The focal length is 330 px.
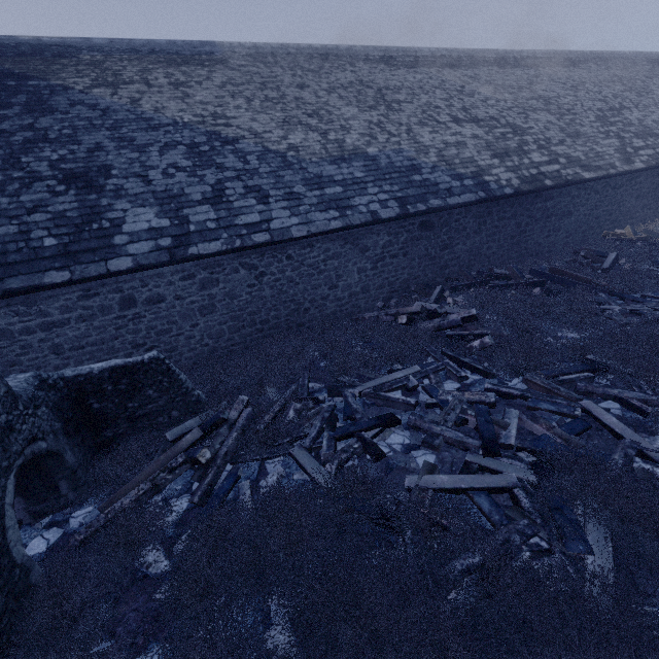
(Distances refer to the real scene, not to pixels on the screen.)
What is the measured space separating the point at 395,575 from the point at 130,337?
7156mm

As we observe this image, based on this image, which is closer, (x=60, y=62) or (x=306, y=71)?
(x=60, y=62)

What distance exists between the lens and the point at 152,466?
4918 mm

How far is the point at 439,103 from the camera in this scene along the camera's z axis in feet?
42.7

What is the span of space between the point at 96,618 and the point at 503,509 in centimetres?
438

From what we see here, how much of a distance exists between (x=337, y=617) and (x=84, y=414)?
189 inches

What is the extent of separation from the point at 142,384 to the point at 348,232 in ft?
20.5

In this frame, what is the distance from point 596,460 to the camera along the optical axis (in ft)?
13.5

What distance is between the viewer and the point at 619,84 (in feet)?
58.3

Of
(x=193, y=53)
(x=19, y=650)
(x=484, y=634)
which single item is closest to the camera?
(x=484, y=634)

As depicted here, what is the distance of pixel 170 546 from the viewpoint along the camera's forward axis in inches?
162

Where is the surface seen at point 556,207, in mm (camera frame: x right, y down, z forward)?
(8538, -4588, 12391)

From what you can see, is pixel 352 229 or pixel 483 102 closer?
pixel 352 229

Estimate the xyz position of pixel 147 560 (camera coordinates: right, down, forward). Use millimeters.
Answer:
(-2144, 2727, 3887)

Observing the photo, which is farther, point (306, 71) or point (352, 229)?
point (306, 71)

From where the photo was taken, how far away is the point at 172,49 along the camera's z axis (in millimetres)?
11070

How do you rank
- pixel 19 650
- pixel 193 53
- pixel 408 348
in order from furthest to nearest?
pixel 193 53
pixel 408 348
pixel 19 650

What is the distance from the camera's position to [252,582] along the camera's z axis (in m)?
3.39

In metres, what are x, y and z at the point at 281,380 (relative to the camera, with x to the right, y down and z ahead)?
(-1.00, 1.07, 6.90)

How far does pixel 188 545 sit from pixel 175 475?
1163 mm

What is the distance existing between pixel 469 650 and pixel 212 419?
14.1 ft

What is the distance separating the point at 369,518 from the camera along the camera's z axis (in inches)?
148

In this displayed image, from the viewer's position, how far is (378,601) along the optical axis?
2.94 meters
